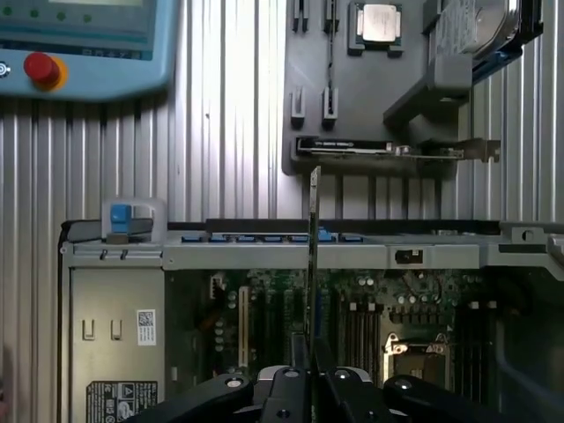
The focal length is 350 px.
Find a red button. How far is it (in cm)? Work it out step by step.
Pixel: (41, 70)
Opposite edges: (32, 79), (52, 59)
Apparent span = √((52 - 32)² + (79 - 59)²) = 28 px
Real span ≈ 2.8 cm
Depth = focal length · real span / apparent span = 350 · 2.8 / 28 = 35.0 cm
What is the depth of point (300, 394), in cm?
8.9
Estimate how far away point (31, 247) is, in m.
0.403
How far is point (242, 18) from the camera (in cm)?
41.2
